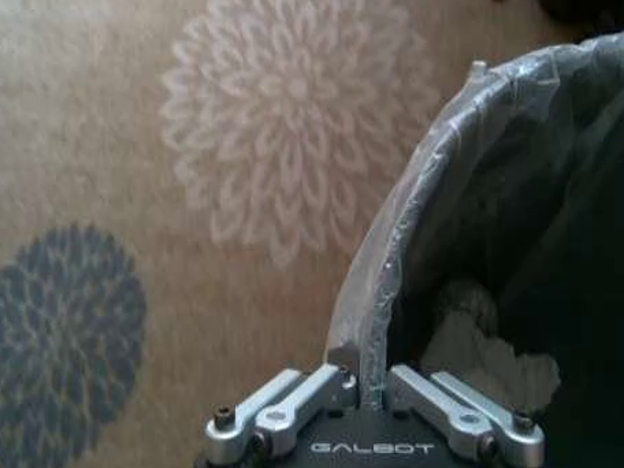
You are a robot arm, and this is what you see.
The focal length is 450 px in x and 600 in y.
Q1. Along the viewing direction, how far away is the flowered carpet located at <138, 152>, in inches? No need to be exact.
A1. 26

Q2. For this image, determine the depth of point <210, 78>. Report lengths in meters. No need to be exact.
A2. 0.67

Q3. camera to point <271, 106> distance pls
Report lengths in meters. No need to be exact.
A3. 0.65

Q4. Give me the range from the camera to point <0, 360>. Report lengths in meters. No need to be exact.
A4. 0.60

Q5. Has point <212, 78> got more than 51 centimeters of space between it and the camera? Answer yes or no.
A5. Yes

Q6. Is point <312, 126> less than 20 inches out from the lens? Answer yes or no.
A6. No

